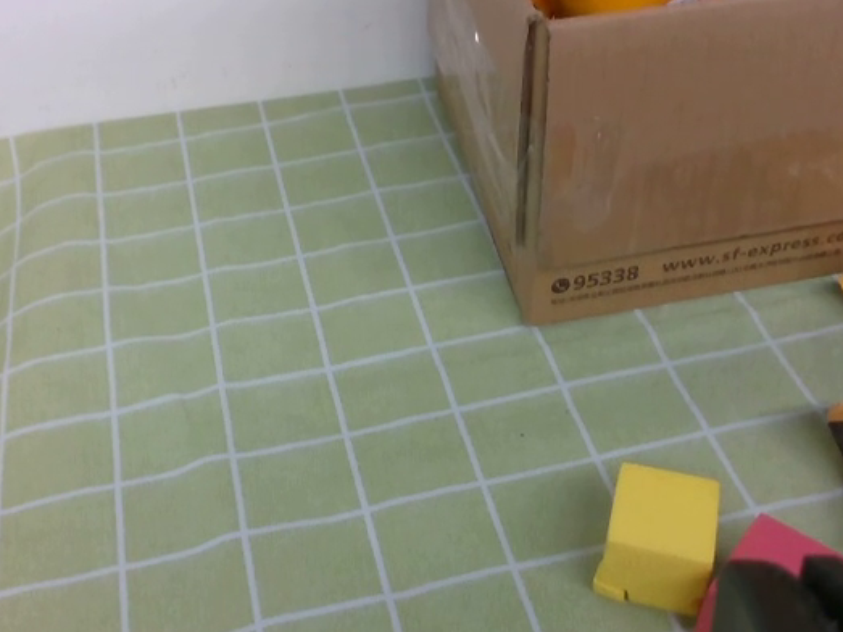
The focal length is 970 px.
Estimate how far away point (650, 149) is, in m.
0.40
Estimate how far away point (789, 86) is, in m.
0.39
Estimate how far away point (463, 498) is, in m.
0.41
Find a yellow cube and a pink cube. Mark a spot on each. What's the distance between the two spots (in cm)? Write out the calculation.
Yellow cube: pixel (658, 557), depth ≈ 34.7 cm
Pink cube: pixel (769, 540), depth ≈ 34.4 cm
Gap in the image plane ≈ 3.8 cm
Depth gap = 34.7 - 34.4 = 0.3 cm
Distance = sqrt(gap in the image plane^2 + depth gap^2) = sqrt(3.8^2 + 0.3^2) = 3.8 cm
